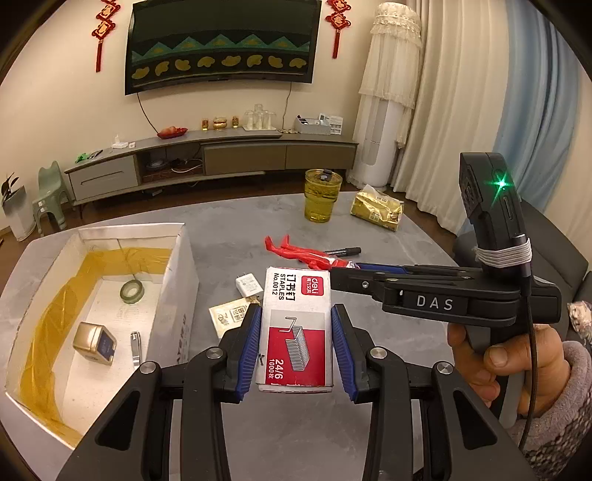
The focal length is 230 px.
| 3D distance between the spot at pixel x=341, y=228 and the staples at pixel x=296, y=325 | 45.5 centimetres. |
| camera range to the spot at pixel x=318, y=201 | 51.4 centimetres. |
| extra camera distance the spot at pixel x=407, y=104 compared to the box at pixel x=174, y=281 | 113.8 centimetres. |
